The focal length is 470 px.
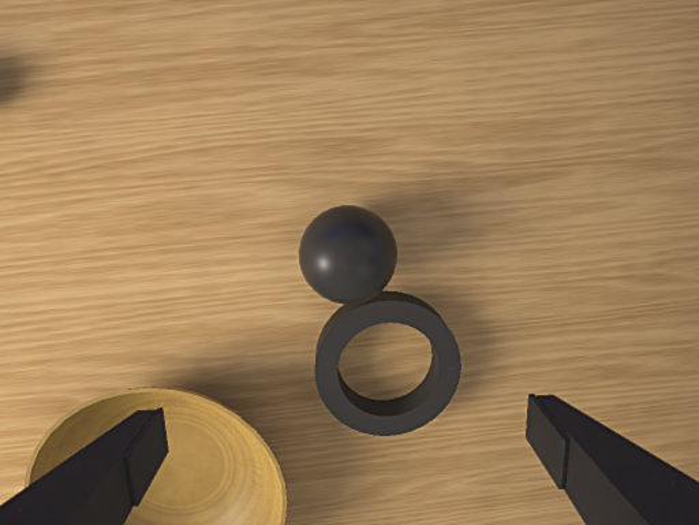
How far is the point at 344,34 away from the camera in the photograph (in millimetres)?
317

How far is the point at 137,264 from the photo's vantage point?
13.61 inches

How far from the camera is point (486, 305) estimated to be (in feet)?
1.207

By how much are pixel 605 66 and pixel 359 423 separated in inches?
12.34

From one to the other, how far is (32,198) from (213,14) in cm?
18.0

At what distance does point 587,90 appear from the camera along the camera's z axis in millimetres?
334

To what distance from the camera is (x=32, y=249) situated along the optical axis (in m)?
0.339

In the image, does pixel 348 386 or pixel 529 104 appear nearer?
pixel 529 104

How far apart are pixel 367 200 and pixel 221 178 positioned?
0.347 feet

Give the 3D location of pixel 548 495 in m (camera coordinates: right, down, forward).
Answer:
(0.175, 0.205, 0.413)

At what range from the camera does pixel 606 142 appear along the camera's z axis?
0.343 m

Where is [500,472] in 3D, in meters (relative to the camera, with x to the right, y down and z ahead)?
(0.130, 0.180, 0.405)

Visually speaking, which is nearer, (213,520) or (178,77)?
(178,77)

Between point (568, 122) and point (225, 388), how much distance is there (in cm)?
32.7

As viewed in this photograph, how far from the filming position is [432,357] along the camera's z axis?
37.5 centimetres

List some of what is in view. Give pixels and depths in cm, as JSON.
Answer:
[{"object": "bowl", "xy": [195, 466], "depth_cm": 38.3}, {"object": "ball", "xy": [347, 254], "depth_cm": 28.5}]

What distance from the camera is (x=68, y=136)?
1.057 ft
